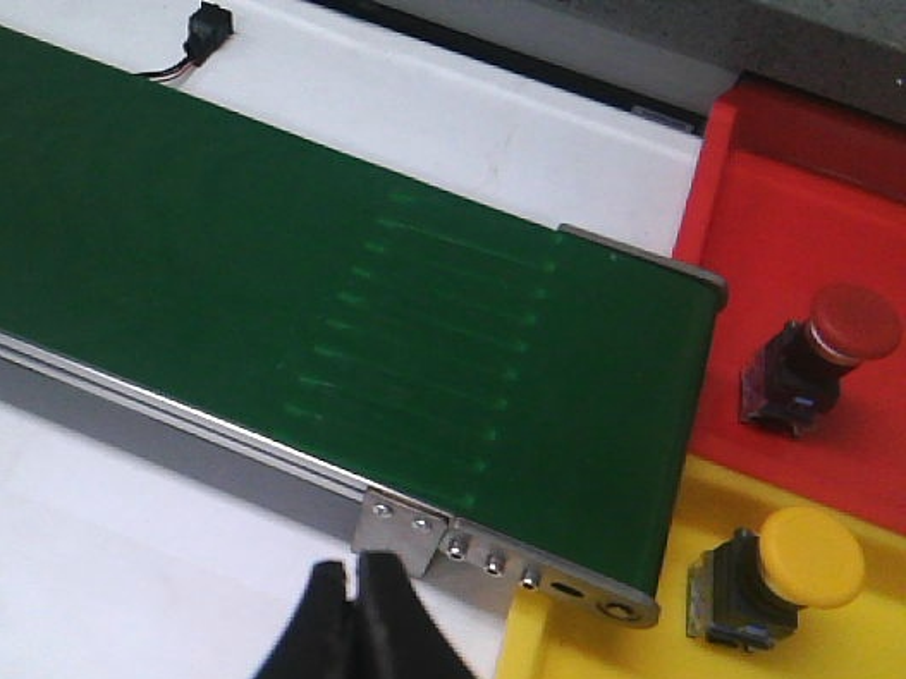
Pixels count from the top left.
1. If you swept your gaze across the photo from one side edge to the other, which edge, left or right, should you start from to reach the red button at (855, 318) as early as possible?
right
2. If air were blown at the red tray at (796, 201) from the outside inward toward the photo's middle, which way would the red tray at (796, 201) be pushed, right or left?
left
